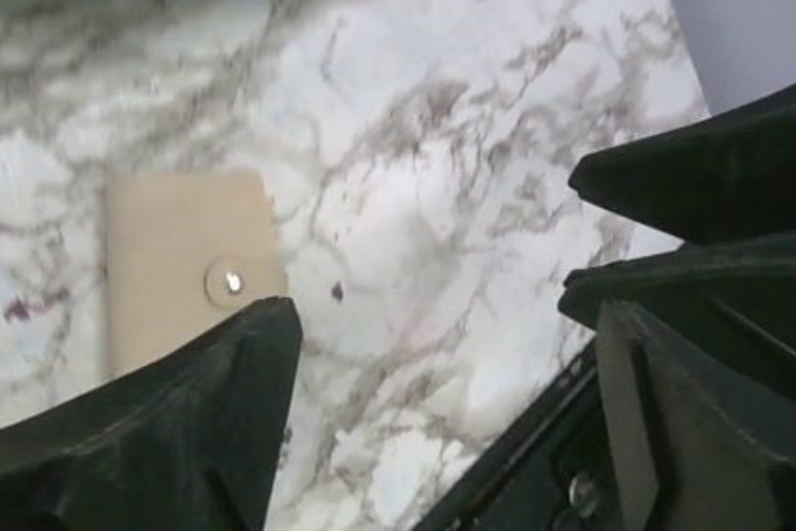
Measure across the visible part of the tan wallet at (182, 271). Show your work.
Real size ≈ 8.0 cm
Endpoints: (106, 276), (282, 266)
Apparent size = √((282 - 106)² + (276 - 266)²) = 176 px
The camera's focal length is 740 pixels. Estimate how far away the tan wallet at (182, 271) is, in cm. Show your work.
Depth = focal length × real size / apparent size = 740 × 8.0 / 176 = 33.6 cm
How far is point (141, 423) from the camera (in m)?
0.09
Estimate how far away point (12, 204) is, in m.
0.29
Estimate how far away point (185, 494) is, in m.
0.10
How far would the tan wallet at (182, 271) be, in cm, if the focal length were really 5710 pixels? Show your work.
Depth = focal length × real size / apparent size = 5710 × 8.0 / 176 = 259.5 cm
